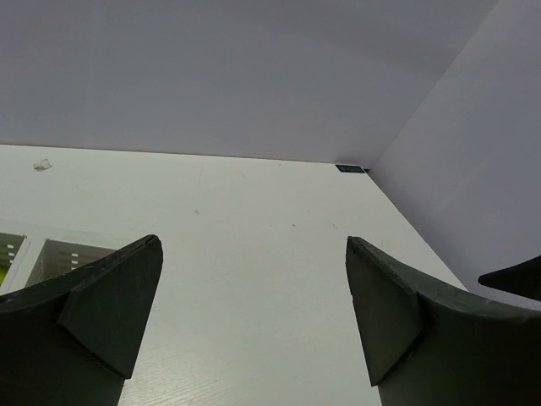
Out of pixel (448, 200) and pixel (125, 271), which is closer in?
Pixel (125, 271)

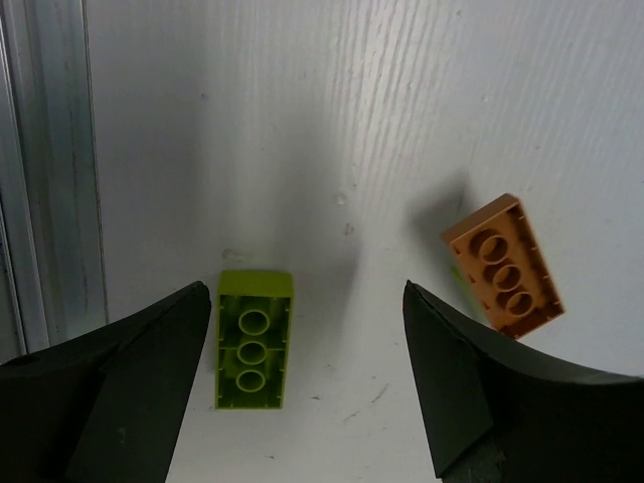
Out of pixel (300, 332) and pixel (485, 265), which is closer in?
Pixel (485, 265)

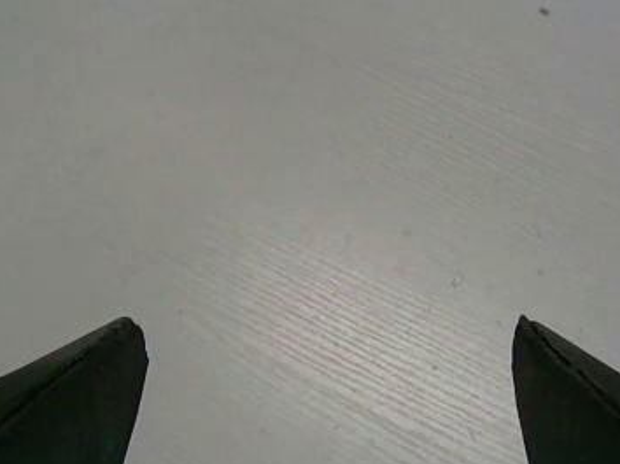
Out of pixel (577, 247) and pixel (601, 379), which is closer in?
Pixel (601, 379)

